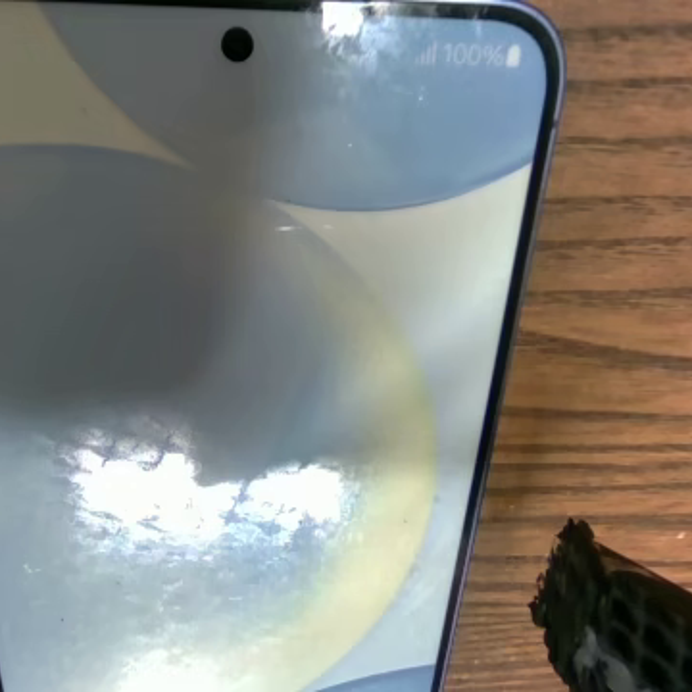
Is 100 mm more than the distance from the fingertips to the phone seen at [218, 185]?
Yes
